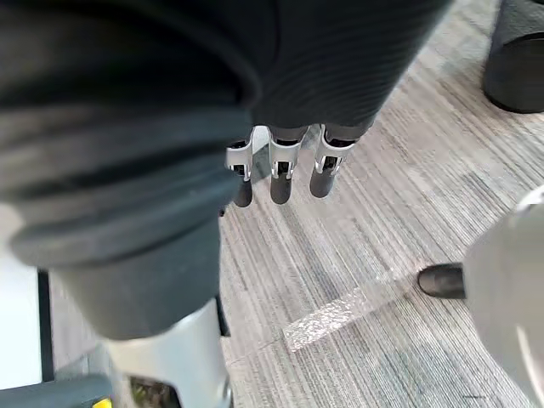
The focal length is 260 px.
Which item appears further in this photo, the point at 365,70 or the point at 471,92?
the point at 471,92

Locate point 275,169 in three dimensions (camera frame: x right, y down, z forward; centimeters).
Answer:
(0.6, -2.7, 15.4)

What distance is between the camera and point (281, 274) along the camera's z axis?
64.7 cm

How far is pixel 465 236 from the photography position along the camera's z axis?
49.4 cm

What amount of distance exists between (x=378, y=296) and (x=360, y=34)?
0.568m

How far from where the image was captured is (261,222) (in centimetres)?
71.2

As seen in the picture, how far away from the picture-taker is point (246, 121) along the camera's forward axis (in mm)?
62

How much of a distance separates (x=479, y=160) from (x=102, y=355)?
1179 mm

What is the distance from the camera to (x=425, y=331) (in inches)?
19.24

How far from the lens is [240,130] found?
0.199 feet

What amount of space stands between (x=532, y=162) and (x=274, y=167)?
0.596m

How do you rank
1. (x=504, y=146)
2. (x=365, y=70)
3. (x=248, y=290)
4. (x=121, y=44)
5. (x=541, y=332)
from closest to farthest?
1. (x=121, y=44)
2. (x=365, y=70)
3. (x=541, y=332)
4. (x=504, y=146)
5. (x=248, y=290)

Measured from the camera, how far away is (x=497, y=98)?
513mm

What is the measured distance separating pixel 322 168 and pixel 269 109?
7.7 centimetres

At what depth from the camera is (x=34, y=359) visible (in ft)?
2.941

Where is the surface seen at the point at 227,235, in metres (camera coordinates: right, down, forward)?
(-0.112, 0.060, 0.760)

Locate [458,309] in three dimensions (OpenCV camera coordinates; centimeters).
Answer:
(35.7, 17.6, 47.4)

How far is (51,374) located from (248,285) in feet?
2.805

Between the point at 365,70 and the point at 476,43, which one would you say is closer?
the point at 365,70

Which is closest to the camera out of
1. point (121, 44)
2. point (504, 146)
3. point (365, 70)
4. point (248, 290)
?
point (121, 44)

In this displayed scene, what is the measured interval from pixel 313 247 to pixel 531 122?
0.496m

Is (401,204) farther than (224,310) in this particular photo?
No

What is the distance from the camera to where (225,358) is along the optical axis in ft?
2.187
